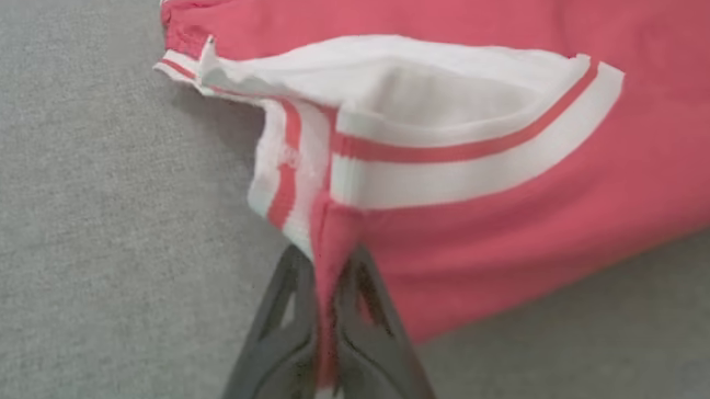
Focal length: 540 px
Pixel 26,374 is it farther from camera than pixel 63,128? (yes/no) no
how far is it pixel 652,351 to pixel 196,115
Answer in millimeters. about 179 mm
Is pixel 705,213 less than 90 mm out from the lens? (yes/no) no
distance from camera to pixel 142,183? Answer in millimeters. about 186 mm
depth from camera for pixel 299,354
Answer in millimeters. about 77 mm
Estimate, in the real 3D scene, the distance from pixel 142,183 to pixel 63,128. Answer in millimeters. about 47 mm
From where the camera is, is pixel 196,115 the more distant one compared to pixel 652,351? (yes/no) yes
